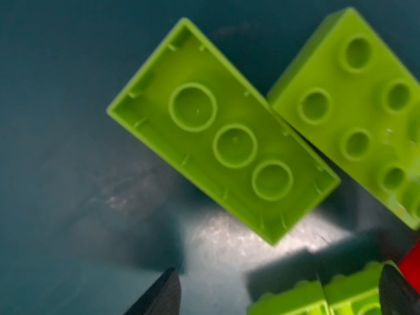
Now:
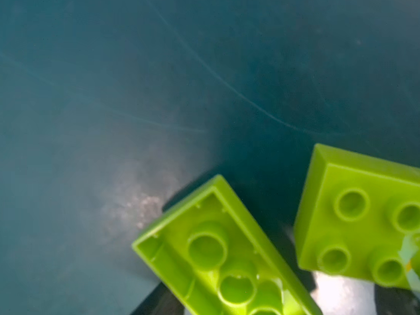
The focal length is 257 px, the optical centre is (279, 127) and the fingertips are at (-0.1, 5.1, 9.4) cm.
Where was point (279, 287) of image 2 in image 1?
[280, 130]
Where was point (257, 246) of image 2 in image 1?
[247, 85]
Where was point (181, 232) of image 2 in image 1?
[161, 87]
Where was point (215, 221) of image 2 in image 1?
[196, 65]
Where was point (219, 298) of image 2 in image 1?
[218, 161]
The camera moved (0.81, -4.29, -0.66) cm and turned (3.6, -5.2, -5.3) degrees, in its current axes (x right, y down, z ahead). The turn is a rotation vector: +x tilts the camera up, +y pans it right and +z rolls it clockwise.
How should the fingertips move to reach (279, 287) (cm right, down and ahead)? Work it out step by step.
In image 1: (280, 130)
Lens distortion: small, but non-square pixels can throw off triangulation
Depth by eye ≈ 8.7 cm
Right of the camera ≈ 0.0 cm
Down from the camera ≈ 5.0 cm
From the fingertips = (right, down, depth) - fingertips = (0.0, 5.0, 8.7) - (-0.1, 5.1, 9.4) = (0.1, -0.1, -0.7) cm
Is that point where the fingertips would close? yes
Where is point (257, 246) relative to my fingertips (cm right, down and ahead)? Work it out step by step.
In image 1: (247, 85)
Lens distortion: small
With the camera's turn undone = (247, 85) rotated by (-3.6, 5.2, 5.3) degrees = (274, 100)
Shift in y = 100 - 246 = -146 px
Pixels from centre = 100 - 127 = -27 px
Depth = (focal length × move down - pixels from centre × move ahead) / shift = (257 × (-4.29) - (-27) × (-0.66)) / (-146) = (-1102.53 - 17.82) / (-146) = -1120.35 / (-146) = 7.7 cm
Right of the camera ≈ -0.6 cm
Down from the camera ≈ 3.3 cm
From the fingertips = (right, down, depth) - fingertips = (-0.6, 3.3, 7.7) - (-0.1, 5.1, 9.4) = (-0.5, -1.8, -1.7) cm
Is that point where the fingertips would close? no
